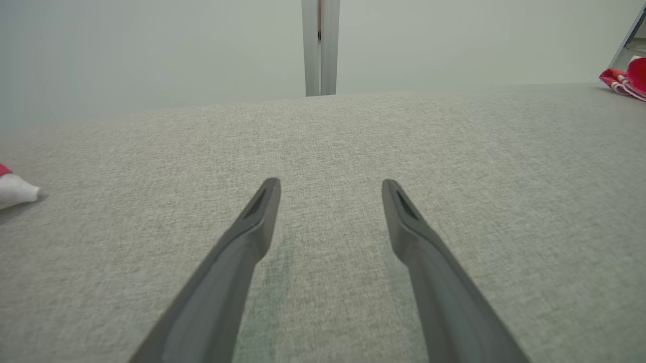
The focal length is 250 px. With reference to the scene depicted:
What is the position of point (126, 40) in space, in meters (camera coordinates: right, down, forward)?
(-0.373, -0.253, 0.451)

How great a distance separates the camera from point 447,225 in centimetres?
12.4

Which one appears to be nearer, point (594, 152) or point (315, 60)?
point (594, 152)

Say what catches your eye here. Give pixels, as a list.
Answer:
- garment [624,80]

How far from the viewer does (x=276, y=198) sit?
3.82 inches

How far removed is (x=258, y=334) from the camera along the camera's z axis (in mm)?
88

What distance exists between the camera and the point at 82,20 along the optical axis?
0.41 meters

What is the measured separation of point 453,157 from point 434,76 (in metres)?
0.57

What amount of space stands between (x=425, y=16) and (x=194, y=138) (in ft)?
1.93

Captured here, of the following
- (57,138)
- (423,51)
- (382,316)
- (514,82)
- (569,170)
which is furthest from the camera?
(514,82)

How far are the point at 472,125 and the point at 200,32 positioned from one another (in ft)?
1.67

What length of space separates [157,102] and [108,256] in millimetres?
532

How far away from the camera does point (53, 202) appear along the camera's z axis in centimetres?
13.9

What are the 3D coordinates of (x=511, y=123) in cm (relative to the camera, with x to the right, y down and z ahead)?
(16.7, -4.4, 21.4)

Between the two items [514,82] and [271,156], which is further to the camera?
[514,82]

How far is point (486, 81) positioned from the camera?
0.69 meters

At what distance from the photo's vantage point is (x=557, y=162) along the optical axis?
6.61 inches

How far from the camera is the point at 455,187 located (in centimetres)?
14.7
